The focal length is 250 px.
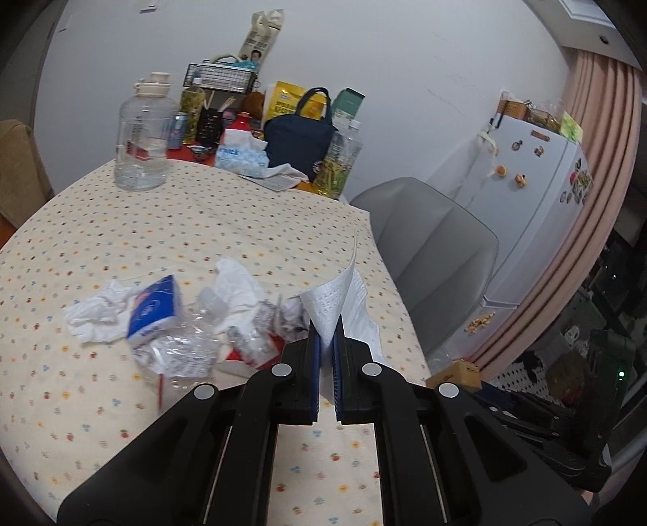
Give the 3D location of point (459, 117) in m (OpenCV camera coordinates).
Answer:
(0.680, -0.707, 0.961)

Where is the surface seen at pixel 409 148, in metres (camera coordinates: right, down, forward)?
(0.406, -0.526, 1.047)

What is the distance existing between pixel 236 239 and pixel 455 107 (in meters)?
1.200

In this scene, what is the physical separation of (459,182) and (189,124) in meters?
1.271

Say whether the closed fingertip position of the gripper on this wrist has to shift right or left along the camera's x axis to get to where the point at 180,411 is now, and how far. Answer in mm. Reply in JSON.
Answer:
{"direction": "left", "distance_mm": 40}

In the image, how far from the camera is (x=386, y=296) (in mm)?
398

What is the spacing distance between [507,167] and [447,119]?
37.3 centimetres

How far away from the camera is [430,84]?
859mm

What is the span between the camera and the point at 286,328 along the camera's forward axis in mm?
232

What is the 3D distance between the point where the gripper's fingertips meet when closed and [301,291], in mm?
202

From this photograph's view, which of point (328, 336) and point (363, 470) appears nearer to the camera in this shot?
point (328, 336)

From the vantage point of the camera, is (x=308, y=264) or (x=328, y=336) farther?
(x=308, y=264)

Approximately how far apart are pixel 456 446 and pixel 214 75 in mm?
1004

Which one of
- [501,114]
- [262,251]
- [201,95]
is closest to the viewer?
[262,251]

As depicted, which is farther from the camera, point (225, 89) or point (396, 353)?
point (225, 89)

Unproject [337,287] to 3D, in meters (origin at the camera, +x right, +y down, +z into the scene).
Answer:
(0.007, 0.013, 0.118)

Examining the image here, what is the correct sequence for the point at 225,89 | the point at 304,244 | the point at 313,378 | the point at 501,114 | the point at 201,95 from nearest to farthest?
the point at 313,378
the point at 304,244
the point at 201,95
the point at 225,89
the point at 501,114

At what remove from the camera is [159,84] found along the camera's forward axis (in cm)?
28.2

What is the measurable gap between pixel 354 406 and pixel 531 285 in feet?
4.800

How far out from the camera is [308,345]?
0.306 feet

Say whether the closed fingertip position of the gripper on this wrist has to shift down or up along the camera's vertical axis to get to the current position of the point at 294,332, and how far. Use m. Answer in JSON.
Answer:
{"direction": "down", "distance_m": 0.036}

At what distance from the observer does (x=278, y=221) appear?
18.22 inches

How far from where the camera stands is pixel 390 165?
1.092 m

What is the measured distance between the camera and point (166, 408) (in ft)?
0.478

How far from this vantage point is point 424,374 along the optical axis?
28.4cm

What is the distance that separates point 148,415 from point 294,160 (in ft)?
2.265

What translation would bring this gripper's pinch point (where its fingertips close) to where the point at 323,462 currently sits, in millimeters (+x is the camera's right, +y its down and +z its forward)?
(1, 137, 28)
